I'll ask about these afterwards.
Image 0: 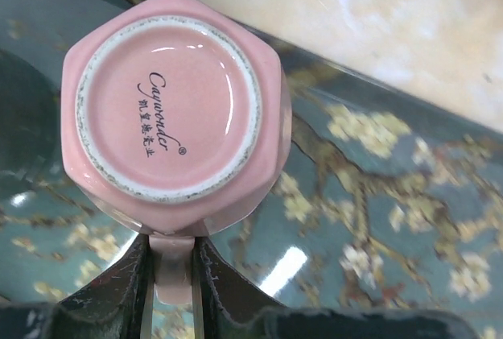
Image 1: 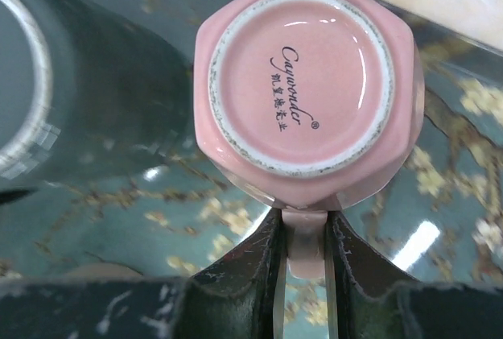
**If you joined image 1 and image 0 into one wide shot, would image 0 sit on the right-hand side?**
yes

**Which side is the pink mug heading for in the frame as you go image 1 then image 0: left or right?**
left

